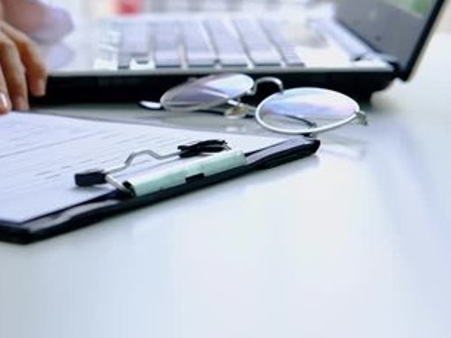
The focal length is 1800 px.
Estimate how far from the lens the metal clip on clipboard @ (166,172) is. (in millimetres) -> 720 millimetres
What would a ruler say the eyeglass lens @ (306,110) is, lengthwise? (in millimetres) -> 49 millimetres
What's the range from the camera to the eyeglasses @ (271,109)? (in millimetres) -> 855 millimetres
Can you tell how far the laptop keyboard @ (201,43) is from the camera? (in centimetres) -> 104.5 centimetres
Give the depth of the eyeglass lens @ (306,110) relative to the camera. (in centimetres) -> 84.8 centimetres
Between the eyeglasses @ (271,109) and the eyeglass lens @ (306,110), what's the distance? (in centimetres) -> 1.7 centimetres
